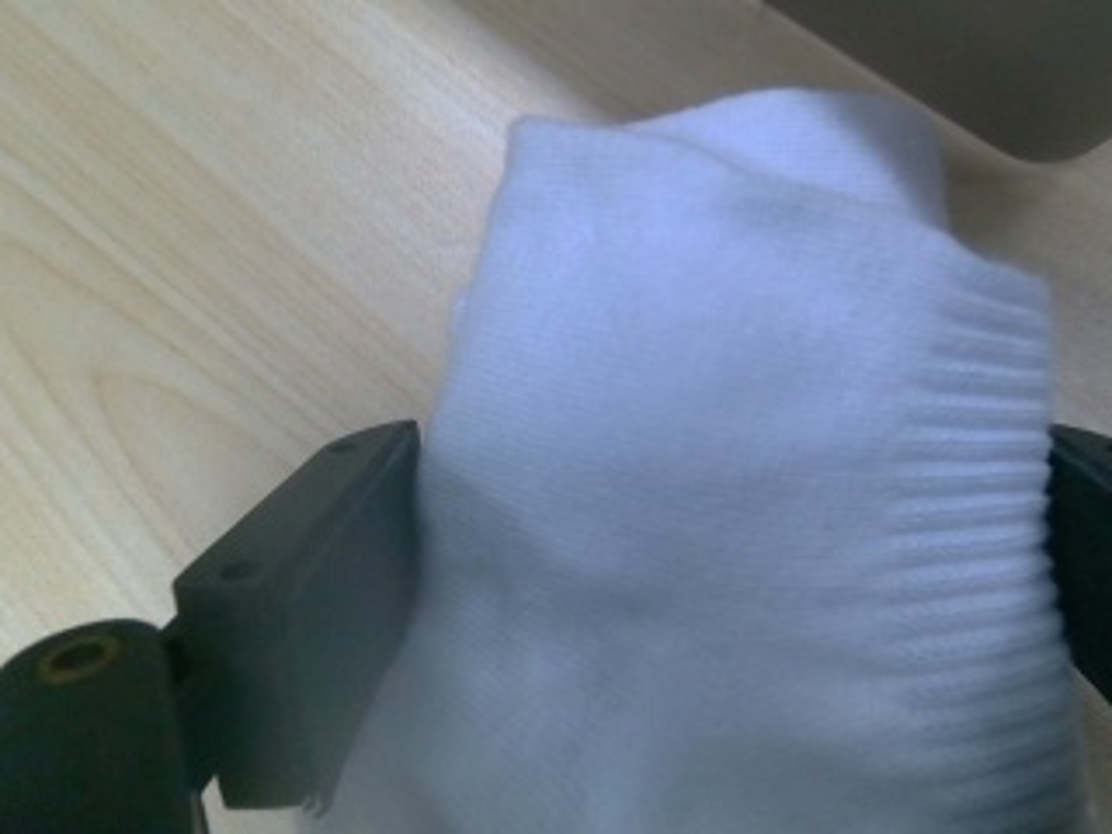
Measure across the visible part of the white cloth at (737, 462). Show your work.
Physical size ~ 6.6 cm
Endpoints: (425, 462), (1044, 462)
Size in the image = 1044 - 425 = 619 px
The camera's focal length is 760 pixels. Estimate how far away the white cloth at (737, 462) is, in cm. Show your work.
Depth = focal length * physical size / size in the image = 760 * 6.6 / 619 = 8.1 cm
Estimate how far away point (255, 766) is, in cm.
6.1
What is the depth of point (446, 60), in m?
0.125
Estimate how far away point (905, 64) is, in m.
0.107
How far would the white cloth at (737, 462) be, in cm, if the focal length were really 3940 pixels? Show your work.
Depth = focal length * physical size / size in the image = 3940 * 6.6 / 619 = 42.0 cm
